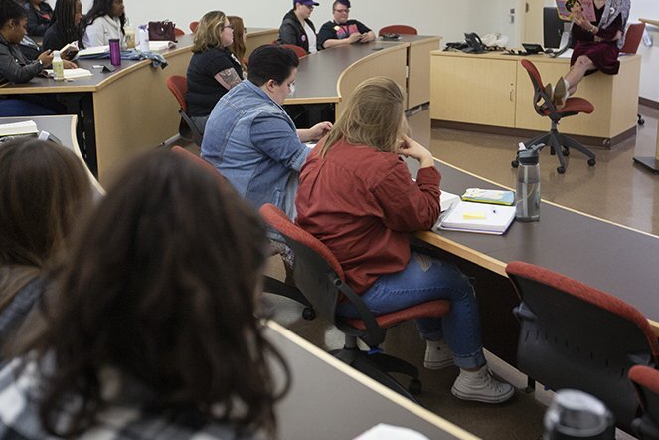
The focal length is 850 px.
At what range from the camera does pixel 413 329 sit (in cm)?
370

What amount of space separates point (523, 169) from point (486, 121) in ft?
16.4

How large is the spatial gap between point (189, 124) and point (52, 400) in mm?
4954

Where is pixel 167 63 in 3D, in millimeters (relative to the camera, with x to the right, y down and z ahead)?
(-1388, -1344, 7301)

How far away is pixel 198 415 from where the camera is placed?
3.17 feet

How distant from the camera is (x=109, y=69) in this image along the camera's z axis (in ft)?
20.4

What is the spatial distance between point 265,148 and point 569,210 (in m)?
1.37

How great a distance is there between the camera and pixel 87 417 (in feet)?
3.08

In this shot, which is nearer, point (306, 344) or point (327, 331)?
point (306, 344)

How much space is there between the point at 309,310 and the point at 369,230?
1.10 m

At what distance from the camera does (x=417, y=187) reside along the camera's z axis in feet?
9.49

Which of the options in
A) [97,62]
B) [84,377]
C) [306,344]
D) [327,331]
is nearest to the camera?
[84,377]

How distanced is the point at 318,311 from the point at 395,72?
19.4 feet

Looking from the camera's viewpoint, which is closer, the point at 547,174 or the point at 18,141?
the point at 18,141

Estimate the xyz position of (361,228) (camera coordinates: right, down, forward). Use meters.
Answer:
(0.11, 0.03, 2.90)

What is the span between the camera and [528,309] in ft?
8.07

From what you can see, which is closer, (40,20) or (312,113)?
(312,113)

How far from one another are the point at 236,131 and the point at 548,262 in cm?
173

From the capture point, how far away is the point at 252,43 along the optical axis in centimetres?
981

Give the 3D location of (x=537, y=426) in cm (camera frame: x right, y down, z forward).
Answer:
(73, 72, 296)

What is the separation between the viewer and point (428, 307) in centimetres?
296

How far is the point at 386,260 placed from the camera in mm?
2929

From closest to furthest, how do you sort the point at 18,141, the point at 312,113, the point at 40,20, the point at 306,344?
1. the point at 18,141
2. the point at 306,344
3. the point at 312,113
4. the point at 40,20
